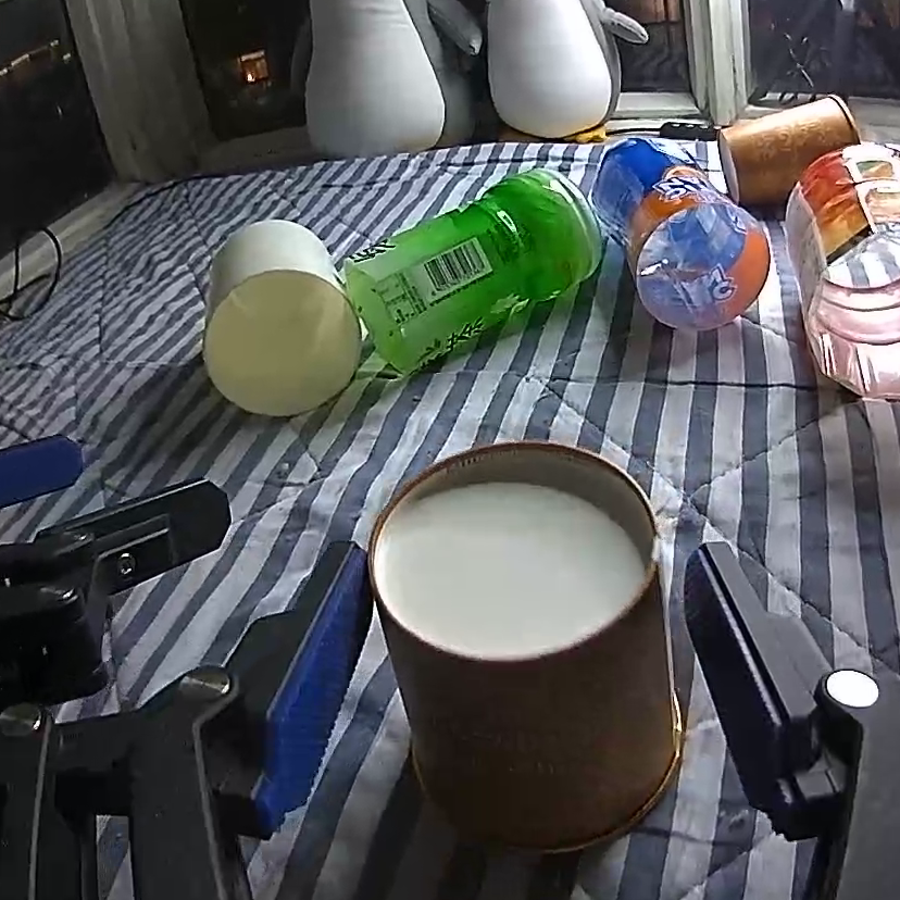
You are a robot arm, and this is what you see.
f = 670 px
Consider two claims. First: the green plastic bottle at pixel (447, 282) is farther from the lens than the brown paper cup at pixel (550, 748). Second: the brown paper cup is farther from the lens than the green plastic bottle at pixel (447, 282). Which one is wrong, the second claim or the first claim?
The second claim.

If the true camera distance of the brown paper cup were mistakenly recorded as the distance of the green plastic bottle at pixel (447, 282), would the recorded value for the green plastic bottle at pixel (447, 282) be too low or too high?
Too low.

